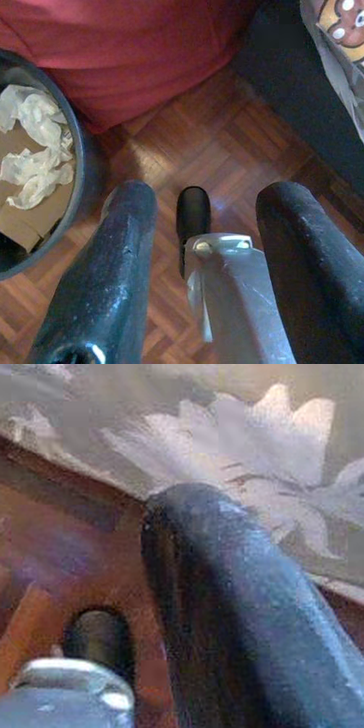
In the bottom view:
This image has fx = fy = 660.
How do the spot at 287,646 and the grey flowered sheet near 195,390 compare, which is closer to the camera?
For the spot at 287,646 versus the grey flowered sheet near 195,390, closer to the camera is the spot at 287,646.
Between the grey flowered sheet near 195,390 and the spot at 107,443, what's the distance?
Measured point to point, the grey flowered sheet near 195,390 and the spot at 107,443 are 9.0 cm apart.
What is the Euclidean distance between the spot at 107,398 and the spot at 275,440?
The distance separating the spot at 107,398 and the spot at 275,440 is roughly 7.4 cm.
Could you estimate how far the spot at 321,536 is from the camera?
The camera sees the spot at 321,536 at a depth of 35.3 cm.
What's the depth to the spot at 107,398?
The spot at 107,398 is at a depth of 28.5 cm.
distance camera the spot at 248,382
The range from the camera to the spot at 248,382 is 25.0 cm.
The spot at 275,440 — depth?
The spot at 275,440 appears at a camera distance of 27.2 cm.
Give the 3D distance separating the spot at 321,536 and the spot at 287,646.
The actual distance between the spot at 321,536 and the spot at 287,646 is close to 29.6 cm.
